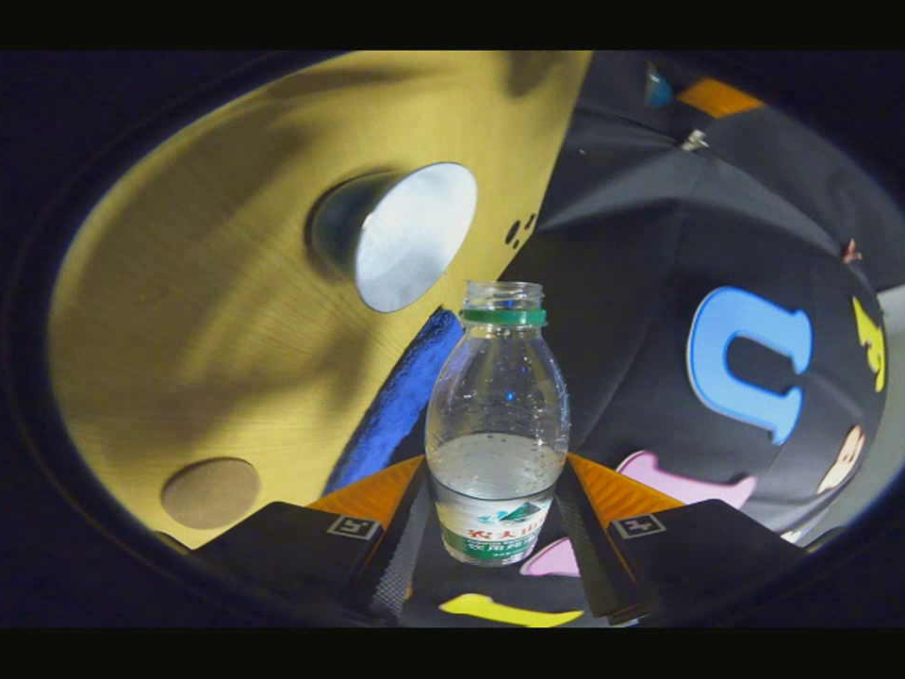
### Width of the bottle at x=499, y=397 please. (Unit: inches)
2.2 inches

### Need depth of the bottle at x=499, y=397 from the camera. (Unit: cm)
11.0 centimetres

